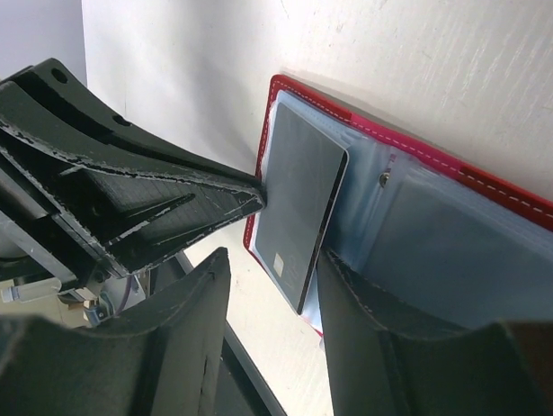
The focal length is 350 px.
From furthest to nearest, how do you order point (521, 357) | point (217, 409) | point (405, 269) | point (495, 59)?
point (217, 409) → point (405, 269) → point (495, 59) → point (521, 357)

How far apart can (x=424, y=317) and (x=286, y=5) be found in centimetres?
14.4

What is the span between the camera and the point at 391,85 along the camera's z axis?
0.401 feet

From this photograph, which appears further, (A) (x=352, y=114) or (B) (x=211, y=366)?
(A) (x=352, y=114)

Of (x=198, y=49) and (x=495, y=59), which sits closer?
(x=495, y=59)

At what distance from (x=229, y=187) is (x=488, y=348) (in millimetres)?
143

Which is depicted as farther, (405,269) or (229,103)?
(229,103)

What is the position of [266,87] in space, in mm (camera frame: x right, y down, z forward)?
(-5, -61, 179)

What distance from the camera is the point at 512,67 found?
3.65 inches

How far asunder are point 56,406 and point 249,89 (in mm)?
176

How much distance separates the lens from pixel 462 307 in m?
0.107

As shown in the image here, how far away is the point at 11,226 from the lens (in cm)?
14.9

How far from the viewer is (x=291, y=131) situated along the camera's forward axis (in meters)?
0.157

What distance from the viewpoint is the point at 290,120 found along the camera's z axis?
0.514ft

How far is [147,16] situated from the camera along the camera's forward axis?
0.969ft

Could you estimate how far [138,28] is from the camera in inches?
12.36

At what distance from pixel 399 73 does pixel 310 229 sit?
7.0 cm

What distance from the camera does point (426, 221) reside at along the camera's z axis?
0.112 meters

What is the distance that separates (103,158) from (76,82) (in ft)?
0.169

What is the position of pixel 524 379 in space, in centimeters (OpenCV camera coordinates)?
(2.2, 1.5, 3.1)

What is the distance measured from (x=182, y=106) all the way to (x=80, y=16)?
434 millimetres

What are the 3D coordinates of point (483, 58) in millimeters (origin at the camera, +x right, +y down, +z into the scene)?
(58, -42, 98)

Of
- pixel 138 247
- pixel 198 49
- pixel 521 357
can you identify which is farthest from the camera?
pixel 198 49
